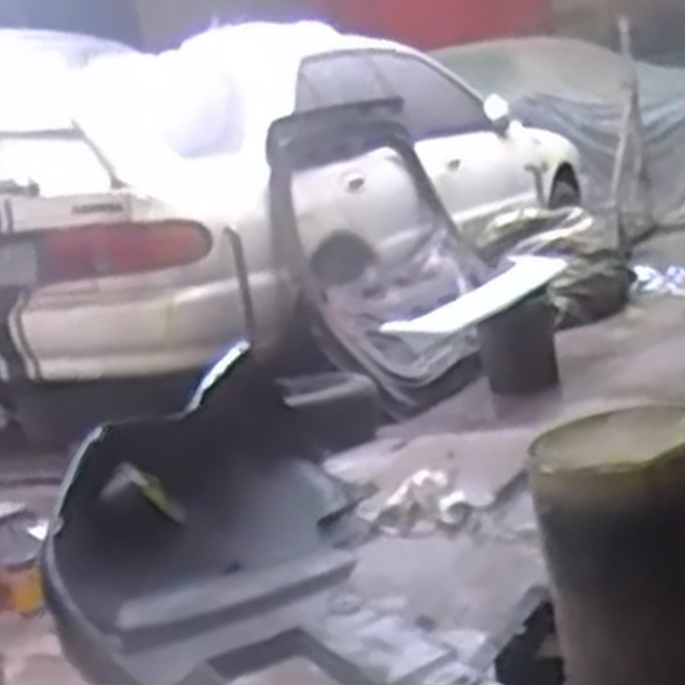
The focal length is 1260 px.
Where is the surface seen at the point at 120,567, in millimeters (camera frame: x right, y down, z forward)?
(-232, 240, 1343)

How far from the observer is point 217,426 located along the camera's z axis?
167.3cm

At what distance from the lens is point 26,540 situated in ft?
8.795

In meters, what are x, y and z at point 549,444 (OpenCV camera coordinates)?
(0.173, 0.087, 1.041)

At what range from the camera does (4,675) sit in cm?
215.5

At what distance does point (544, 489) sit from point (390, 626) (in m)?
0.304

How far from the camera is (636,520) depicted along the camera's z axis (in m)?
1.009

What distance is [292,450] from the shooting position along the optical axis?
1.662 m

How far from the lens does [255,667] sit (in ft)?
3.737

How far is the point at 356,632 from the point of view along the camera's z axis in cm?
121.6

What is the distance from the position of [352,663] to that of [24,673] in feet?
4.140

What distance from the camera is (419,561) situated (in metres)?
2.655

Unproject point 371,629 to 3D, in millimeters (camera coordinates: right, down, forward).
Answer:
(29, 283, 1225)

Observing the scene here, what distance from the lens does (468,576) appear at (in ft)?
8.615
